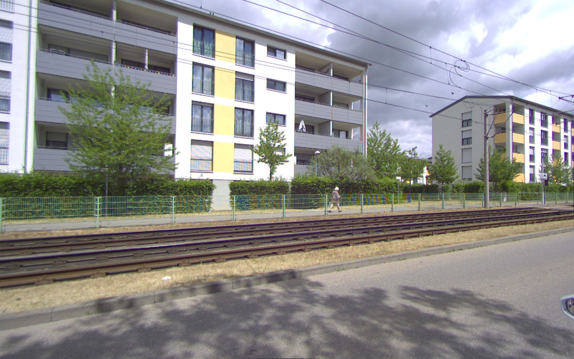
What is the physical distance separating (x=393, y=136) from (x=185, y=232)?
30.1 m

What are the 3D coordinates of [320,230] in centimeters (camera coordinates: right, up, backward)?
(105, -156, -974)

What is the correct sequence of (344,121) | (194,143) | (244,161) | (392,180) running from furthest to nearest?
(344,121) → (392,180) → (244,161) → (194,143)

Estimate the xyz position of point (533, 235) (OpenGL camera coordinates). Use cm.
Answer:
(714, -151, -859)

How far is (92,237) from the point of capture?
915 cm

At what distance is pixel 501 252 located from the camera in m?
6.57

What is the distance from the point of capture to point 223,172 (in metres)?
22.4

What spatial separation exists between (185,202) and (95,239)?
792cm

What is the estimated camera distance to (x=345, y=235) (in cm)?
974

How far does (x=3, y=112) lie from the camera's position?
16236 mm

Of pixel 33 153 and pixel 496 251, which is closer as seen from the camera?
pixel 496 251

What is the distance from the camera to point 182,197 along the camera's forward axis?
659 inches

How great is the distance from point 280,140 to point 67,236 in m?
17.9

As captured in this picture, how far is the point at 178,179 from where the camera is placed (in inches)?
672

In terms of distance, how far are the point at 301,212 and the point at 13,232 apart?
436 inches

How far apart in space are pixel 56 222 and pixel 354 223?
11728mm

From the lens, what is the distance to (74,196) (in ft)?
47.1

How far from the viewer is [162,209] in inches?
640

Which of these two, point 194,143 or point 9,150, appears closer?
point 9,150

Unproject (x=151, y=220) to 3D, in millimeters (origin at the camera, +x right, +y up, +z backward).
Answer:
(-5476, -1490, -11686)

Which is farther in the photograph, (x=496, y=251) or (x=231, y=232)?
(x=231, y=232)

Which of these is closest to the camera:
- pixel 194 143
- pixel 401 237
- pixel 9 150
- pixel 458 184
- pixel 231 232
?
pixel 401 237

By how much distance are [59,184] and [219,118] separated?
435 inches
